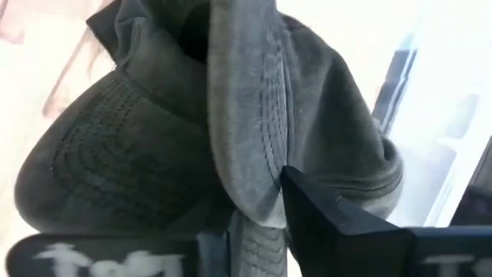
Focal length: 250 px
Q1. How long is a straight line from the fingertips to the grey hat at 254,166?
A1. Roughly 2.0 centimetres.

